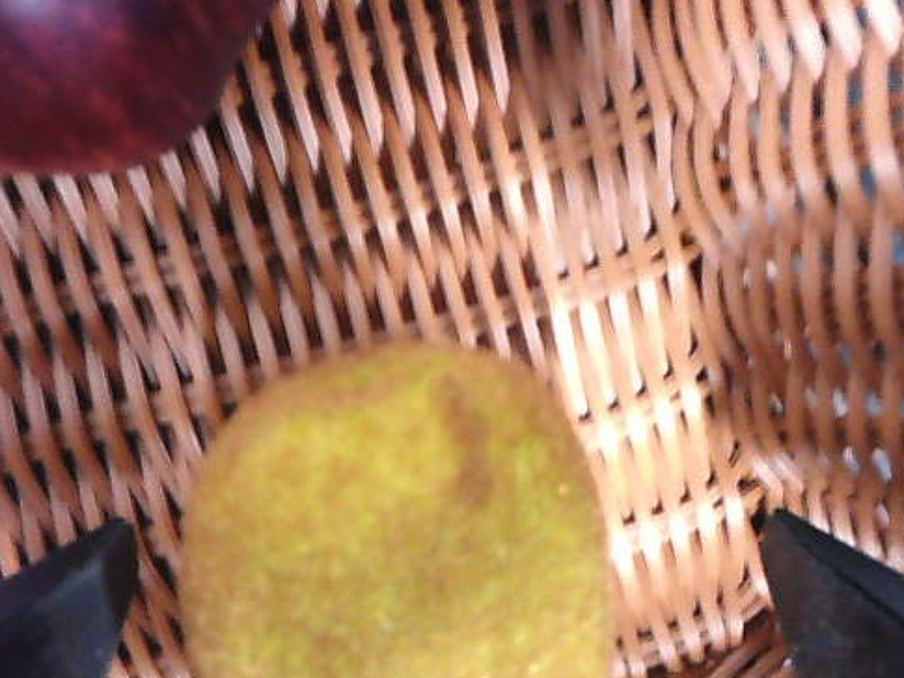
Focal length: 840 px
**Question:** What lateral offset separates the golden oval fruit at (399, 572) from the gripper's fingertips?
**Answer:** Left: 0.007 m

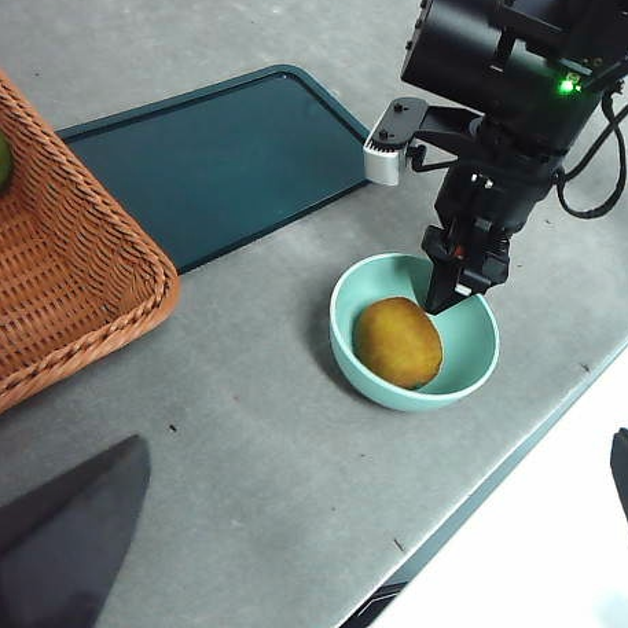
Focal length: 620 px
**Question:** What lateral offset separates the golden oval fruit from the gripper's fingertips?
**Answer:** Right: 0.010 m

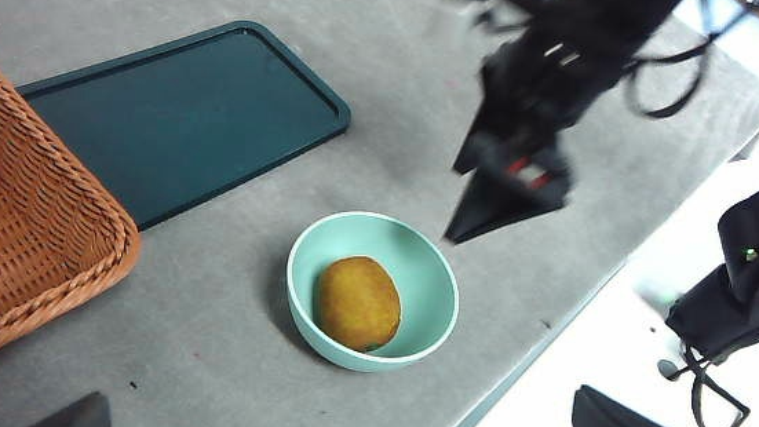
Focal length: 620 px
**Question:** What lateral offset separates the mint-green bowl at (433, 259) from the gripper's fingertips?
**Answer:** Right: 0.064 m

